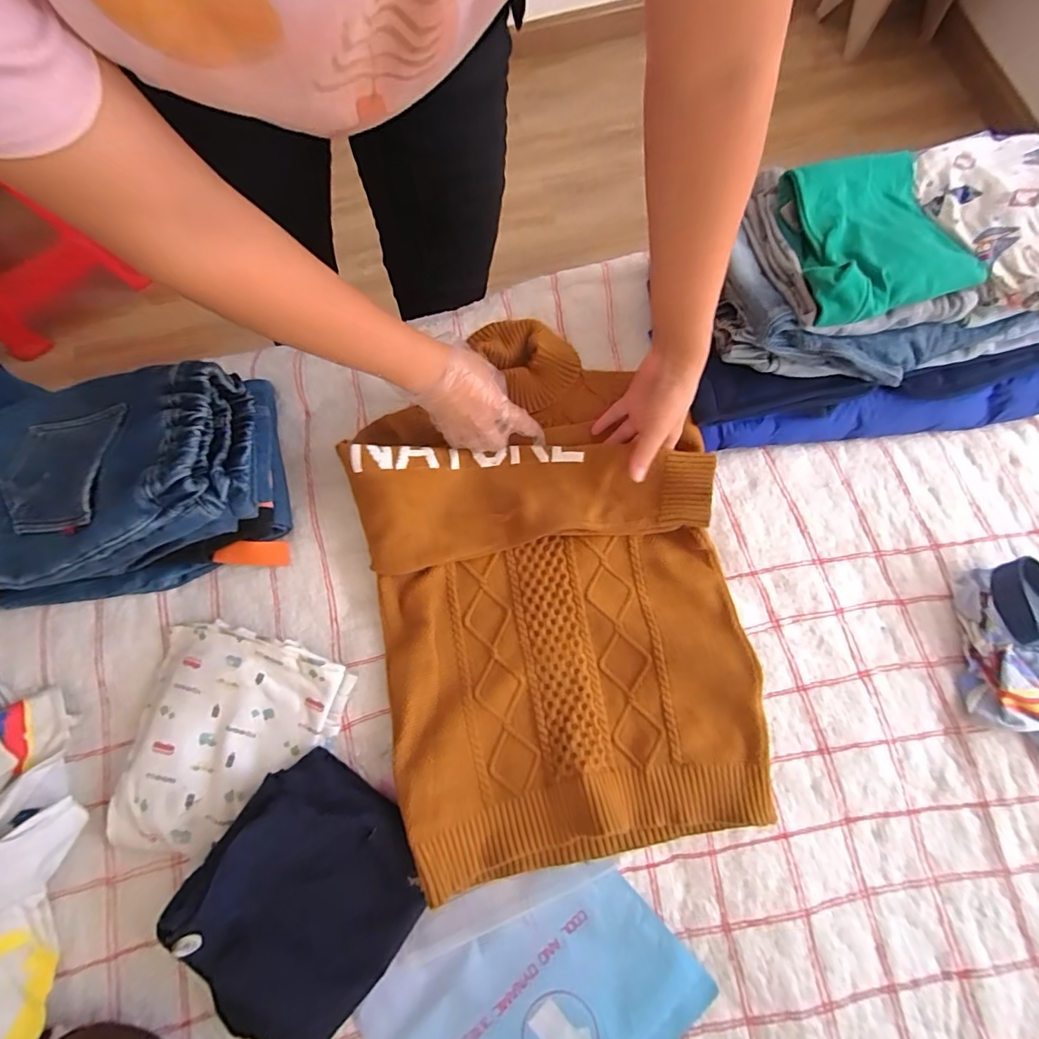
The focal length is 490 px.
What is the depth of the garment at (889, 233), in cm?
43.6
